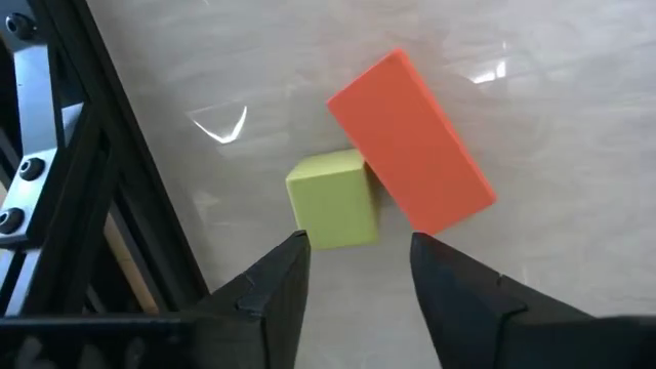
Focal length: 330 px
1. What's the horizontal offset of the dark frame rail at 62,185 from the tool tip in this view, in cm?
11.2 cm left
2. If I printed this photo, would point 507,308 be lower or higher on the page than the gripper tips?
lower
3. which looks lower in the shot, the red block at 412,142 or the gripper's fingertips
the gripper's fingertips
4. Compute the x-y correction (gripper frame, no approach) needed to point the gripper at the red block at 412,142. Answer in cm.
1.9 cm right, 3.0 cm up
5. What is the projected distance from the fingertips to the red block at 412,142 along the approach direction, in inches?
around 0.7 in
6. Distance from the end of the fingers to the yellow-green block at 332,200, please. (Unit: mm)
around 19 mm
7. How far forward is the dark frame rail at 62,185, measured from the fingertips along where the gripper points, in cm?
around 2.0 cm
